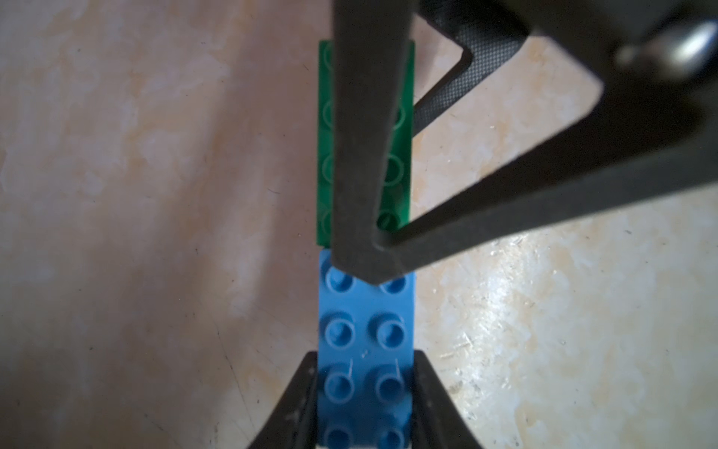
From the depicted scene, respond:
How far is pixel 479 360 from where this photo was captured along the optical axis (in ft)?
0.52

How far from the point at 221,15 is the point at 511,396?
0.997 feet

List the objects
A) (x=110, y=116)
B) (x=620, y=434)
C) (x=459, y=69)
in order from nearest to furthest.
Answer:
(x=459, y=69)
(x=620, y=434)
(x=110, y=116)

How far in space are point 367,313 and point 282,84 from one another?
0.519 ft

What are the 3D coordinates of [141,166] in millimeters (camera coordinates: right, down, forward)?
(-151, -35, 171)

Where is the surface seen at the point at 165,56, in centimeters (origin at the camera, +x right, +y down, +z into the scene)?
(-13.8, -10.8, 17.6)

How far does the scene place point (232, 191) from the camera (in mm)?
168

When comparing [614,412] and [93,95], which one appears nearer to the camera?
[614,412]

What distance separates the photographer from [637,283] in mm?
157

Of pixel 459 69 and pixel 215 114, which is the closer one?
pixel 459 69

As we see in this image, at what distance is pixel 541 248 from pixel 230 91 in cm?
22.8

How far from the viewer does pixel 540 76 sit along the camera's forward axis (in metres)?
0.17

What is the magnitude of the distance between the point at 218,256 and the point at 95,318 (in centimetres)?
9.1

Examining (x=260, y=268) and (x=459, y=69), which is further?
(x=260, y=268)

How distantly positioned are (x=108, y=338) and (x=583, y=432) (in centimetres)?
30.5

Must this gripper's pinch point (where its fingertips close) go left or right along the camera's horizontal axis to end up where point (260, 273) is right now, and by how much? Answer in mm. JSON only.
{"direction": "left", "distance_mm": 67}

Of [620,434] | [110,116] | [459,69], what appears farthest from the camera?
[110,116]

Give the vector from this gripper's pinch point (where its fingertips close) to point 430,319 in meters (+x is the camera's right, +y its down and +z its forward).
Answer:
(0.043, 0.007, 0.064)

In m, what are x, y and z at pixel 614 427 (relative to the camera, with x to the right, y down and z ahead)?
(0.152, 0.117, 0.152)

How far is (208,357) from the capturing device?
0.533ft

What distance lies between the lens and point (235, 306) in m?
0.16

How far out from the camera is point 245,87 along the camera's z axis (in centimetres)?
17.2

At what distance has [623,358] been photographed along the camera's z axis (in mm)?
154

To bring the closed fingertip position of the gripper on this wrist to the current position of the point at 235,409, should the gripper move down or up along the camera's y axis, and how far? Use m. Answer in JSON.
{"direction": "down", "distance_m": 0.061}

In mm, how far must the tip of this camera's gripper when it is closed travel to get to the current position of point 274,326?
89

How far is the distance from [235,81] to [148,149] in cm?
7.4

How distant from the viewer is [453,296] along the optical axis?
0.16 m
